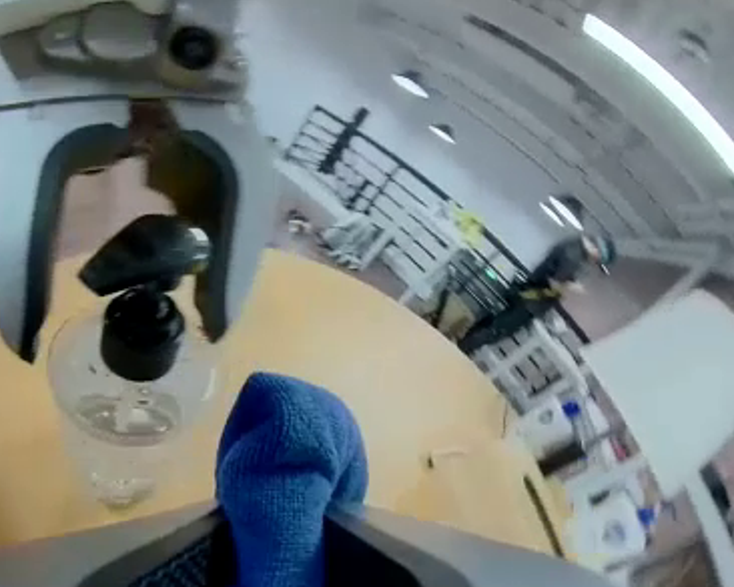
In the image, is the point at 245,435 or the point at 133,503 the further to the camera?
the point at 133,503

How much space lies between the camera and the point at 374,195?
351.4 centimetres

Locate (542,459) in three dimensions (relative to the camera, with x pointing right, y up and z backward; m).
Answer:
(0.250, -0.210, -0.366)

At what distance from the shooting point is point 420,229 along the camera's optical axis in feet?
10.303

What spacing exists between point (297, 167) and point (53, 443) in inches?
158.62

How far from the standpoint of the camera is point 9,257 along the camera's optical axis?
0.056 metres

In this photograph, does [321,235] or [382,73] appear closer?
[321,235]

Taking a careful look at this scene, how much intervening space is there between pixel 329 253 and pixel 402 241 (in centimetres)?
98.0

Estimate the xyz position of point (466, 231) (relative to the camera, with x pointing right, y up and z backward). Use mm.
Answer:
(806, 506, -2536)

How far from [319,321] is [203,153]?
31.6cm

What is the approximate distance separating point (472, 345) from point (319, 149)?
2.942 meters

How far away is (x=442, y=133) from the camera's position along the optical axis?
4.436m

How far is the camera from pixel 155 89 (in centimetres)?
8.6

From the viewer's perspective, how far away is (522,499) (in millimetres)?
256

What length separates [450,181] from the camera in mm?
4573

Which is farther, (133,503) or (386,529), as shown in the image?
(133,503)

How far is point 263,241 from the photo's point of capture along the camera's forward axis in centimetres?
13.3
